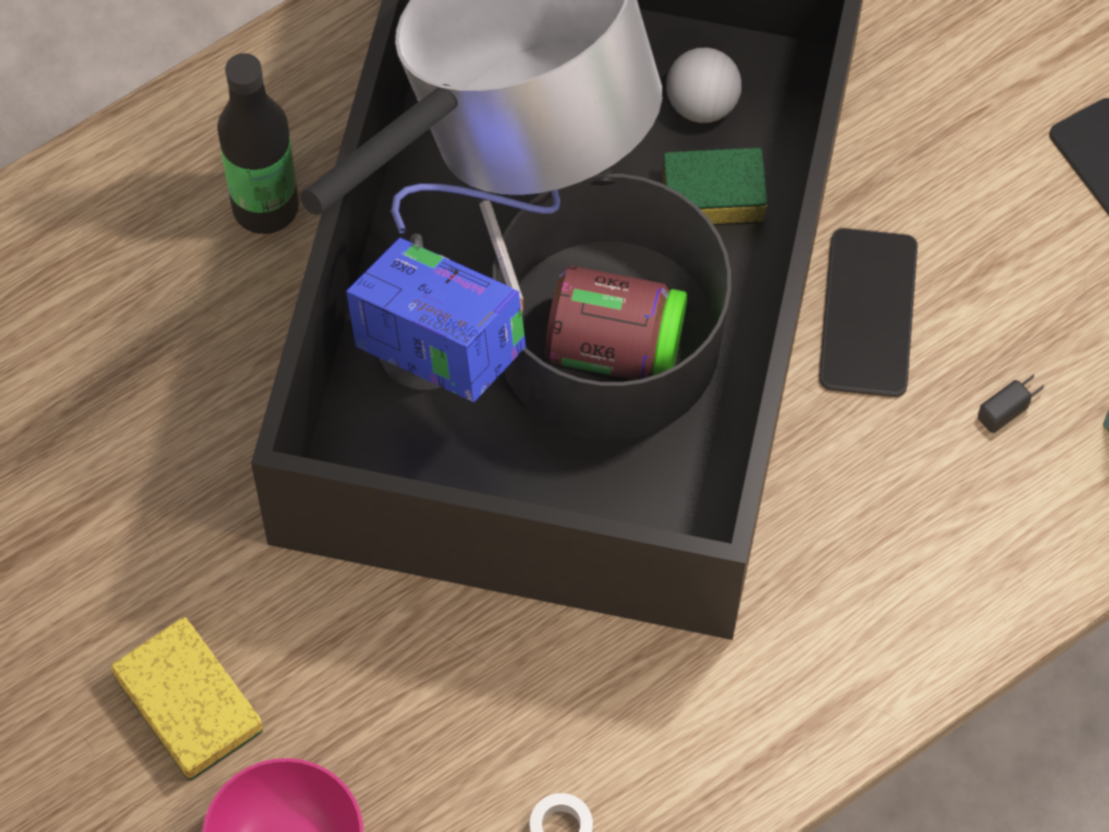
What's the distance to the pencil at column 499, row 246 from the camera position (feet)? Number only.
8.5
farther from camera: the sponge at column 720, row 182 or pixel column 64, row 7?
pixel column 64, row 7
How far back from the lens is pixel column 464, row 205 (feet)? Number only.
9.0
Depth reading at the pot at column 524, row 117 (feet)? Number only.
8.1
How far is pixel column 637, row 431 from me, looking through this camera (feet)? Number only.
8.7
